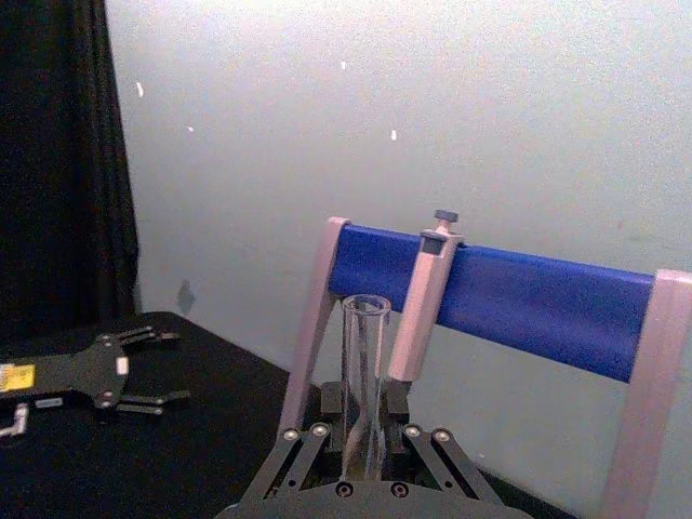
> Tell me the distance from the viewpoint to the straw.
I'd need a view that shows the straw, and this one doesn't.
> Locate the tube with one point.
364,369
> Depth order question: does the spot at 360,319 come after the spot at 222,207 going away from the camera?
no
